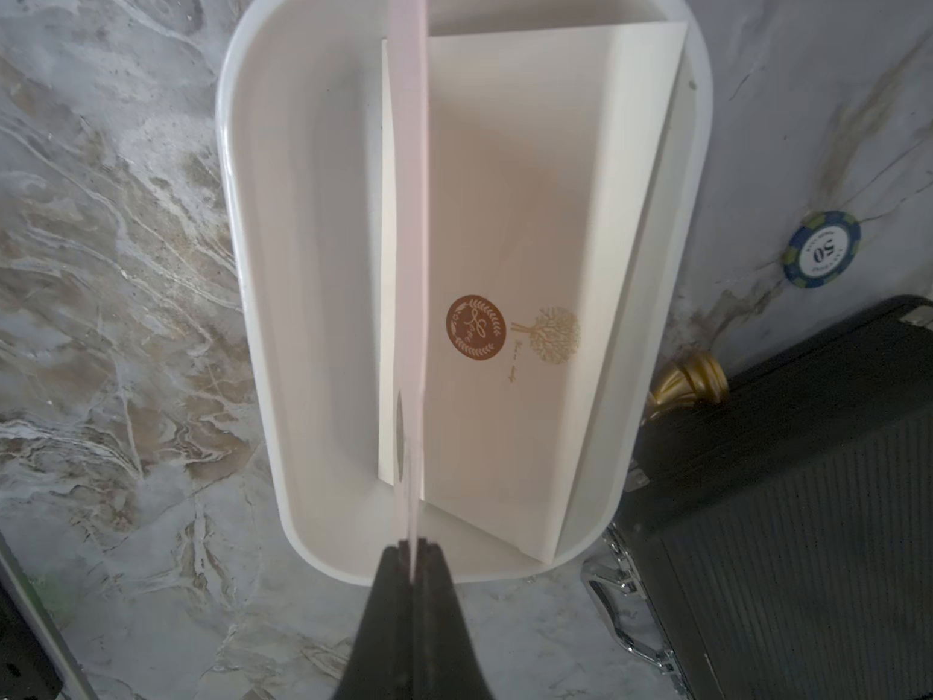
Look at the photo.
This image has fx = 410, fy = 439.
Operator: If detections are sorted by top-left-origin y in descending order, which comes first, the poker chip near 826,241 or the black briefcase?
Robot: The black briefcase
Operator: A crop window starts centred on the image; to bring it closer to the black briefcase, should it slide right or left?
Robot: Right
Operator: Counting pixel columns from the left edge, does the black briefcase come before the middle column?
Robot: No
